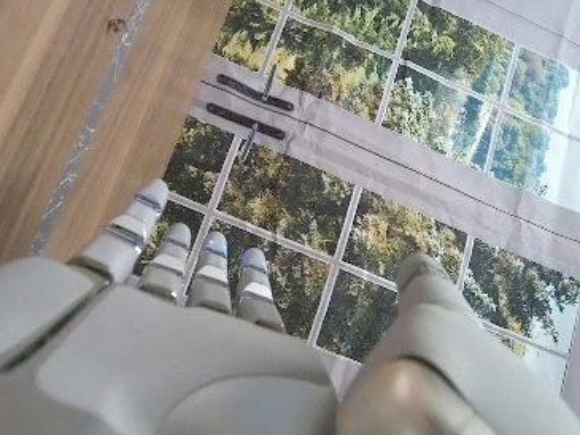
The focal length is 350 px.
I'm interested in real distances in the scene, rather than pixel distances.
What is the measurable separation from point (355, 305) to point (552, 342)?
0.326 m

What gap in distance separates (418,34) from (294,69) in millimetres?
225

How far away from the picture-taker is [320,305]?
1.698 feet

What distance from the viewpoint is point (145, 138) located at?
1.194 feet

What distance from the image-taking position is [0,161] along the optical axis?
6.49 inches

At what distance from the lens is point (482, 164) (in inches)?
23.72

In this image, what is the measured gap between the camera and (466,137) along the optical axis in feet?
1.981

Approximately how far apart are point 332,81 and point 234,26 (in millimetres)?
175

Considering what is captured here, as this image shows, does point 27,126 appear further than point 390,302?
No

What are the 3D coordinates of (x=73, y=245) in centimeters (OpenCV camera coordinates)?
(-17.8, 2.1, 27.8)

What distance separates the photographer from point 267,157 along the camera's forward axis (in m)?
0.532

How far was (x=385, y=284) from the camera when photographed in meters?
0.541

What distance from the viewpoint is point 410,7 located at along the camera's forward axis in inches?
24.43

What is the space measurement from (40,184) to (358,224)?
424mm

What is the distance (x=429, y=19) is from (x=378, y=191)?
29.8cm

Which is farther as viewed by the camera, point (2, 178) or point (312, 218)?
point (312, 218)

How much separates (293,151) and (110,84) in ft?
1.048

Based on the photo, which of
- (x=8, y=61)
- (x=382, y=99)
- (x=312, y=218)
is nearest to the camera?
(x=8, y=61)

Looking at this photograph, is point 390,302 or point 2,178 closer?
point 2,178

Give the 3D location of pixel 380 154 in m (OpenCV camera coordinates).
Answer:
(0.140, -0.091, 0.567)

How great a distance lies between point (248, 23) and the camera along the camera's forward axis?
22.09 inches

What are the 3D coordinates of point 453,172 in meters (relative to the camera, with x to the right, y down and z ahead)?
(0.262, -0.067, 0.590)

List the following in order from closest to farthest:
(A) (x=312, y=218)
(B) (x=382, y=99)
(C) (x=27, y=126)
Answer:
(C) (x=27, y=126) → (A) (x=312, y=218) → (B) (x=382, y=99)
